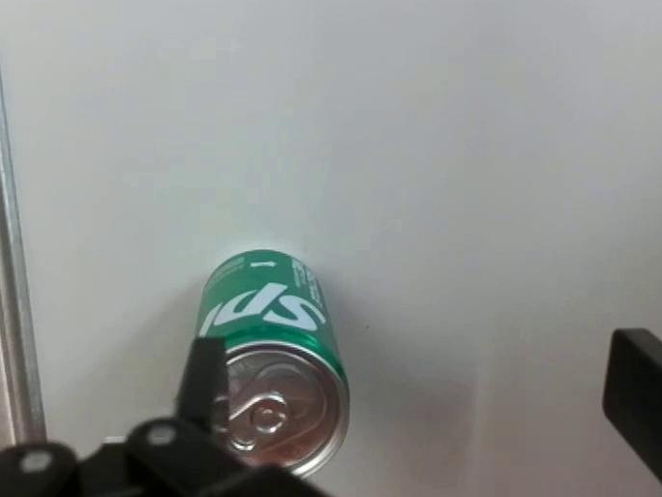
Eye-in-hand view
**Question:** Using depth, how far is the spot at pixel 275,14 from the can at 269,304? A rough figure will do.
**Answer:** roughly 13 cm

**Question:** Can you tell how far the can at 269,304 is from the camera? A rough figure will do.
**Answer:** I'd estimate 26 cm.

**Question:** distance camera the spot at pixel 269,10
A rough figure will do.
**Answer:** It's about 30 cm away.

